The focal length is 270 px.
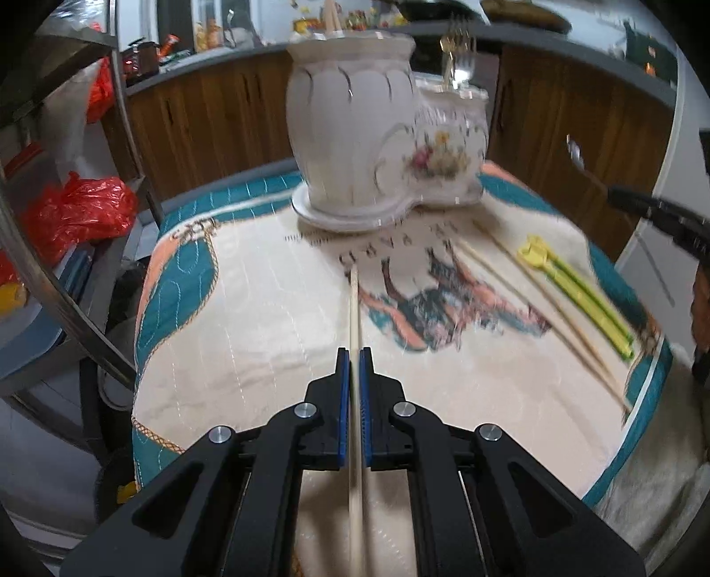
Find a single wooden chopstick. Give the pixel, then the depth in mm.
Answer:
(354, 306), 165 mm

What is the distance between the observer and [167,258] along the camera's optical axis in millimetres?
198

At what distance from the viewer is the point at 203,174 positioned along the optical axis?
1222 millimetres

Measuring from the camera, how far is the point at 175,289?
17.7 centimetres

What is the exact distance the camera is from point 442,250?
0.20m

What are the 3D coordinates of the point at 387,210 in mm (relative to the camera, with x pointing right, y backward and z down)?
(27, -201, -61)

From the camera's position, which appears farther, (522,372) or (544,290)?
(544,290)

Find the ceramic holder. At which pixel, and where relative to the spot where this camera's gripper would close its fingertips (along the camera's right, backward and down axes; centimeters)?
[351,133], offset (0.0, -1.1, -12.7)

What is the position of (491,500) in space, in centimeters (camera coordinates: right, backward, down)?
(3.5, -4.6, 5.2)

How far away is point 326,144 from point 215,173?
142.8 cm

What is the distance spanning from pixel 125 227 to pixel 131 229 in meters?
0.02

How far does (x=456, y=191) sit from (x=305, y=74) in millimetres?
158

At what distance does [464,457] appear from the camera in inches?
2.51

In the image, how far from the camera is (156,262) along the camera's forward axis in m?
0.20

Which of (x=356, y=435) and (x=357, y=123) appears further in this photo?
(x=357, y=123)

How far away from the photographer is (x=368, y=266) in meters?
0.19

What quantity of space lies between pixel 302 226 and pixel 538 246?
210 millimetres

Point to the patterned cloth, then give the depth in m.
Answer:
(249, 311), 0.164 m

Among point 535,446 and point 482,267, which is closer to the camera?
point 535,446

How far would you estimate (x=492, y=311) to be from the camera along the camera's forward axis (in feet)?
0.53
